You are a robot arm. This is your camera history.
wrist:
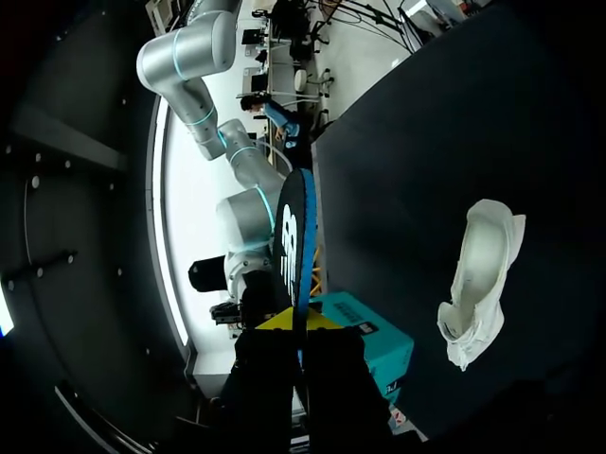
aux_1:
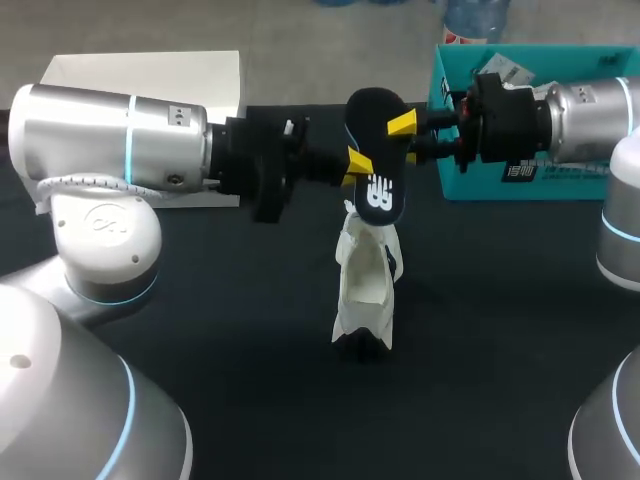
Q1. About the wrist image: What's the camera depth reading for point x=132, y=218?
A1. Approximately 2.2 meters.

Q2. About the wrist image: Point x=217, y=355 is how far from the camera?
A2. Approximately 3.1 meters.

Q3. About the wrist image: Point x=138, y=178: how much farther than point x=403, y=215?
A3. Approximately 1.8 meters.

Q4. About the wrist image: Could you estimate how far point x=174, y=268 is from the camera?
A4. Approximately 2.9 meters.

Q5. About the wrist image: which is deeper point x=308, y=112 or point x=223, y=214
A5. Point x=308, y=112.

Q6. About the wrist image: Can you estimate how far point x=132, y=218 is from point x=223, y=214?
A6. Approximately 3.1 meters.

